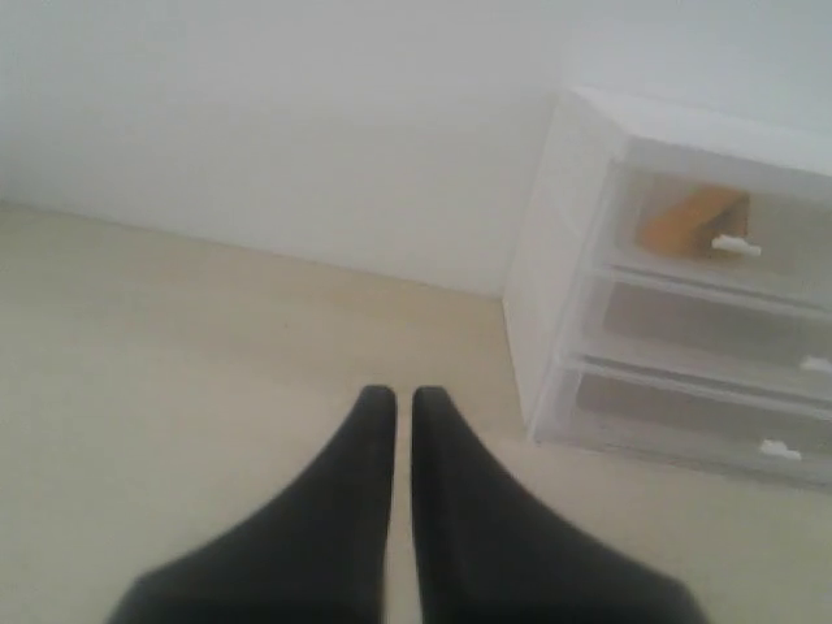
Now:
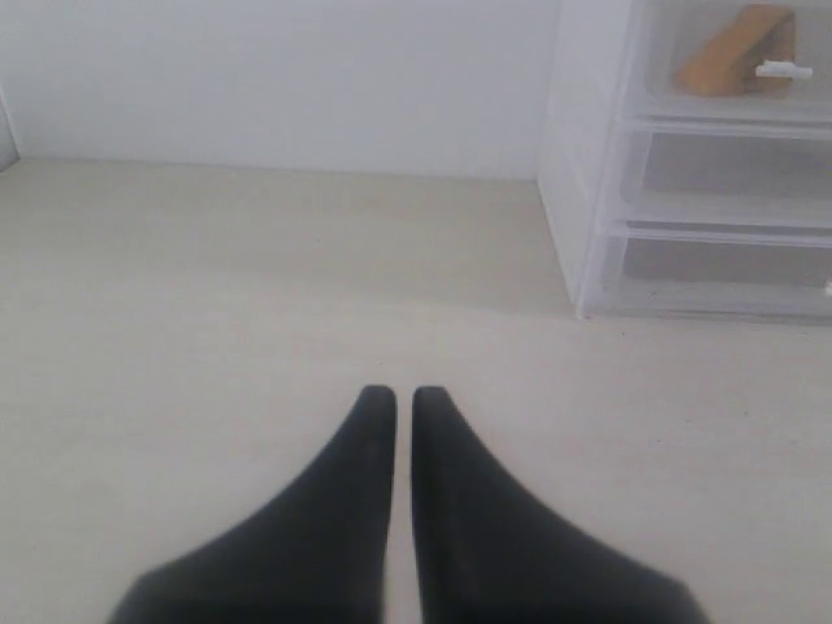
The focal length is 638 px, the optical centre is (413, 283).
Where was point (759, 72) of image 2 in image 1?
[715, 244]
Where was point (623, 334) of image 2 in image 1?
[569, 464]
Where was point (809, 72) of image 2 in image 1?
[758, 250]
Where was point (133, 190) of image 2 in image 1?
[110, 250]
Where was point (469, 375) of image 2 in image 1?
hidden
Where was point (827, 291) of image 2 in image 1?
[761, 448]
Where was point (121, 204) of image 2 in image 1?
[96, 263]
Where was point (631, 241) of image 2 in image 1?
[585, 375]
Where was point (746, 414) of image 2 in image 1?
[678, 561]
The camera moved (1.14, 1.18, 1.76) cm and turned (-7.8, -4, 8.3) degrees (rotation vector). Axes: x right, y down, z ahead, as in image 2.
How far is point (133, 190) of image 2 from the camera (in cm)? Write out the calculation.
Same point in image 1: (110, 250)
Lens distortion: small
Corrected for the turn = (110, 250) rotated by (7.8, 4, -8.3) degrees = (152, 205)
Shift in x = 152 − 133 = 19 px
Pixels from centre = 152 − 413 = -261 px
Depth = (focal length × move right − pixels from centre × move ahead) ÷ shift = (638 × 1.14 − (-261) × 1.76) ÷ 19 = (727.32 − (-459.36)) ÷ 19 = 1186.68 ÷ 19 = 62.5 cm
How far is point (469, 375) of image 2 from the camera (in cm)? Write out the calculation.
Same point in image 1: hidden, so can't triangulate
Depth by eye ≈ 40.8 cm
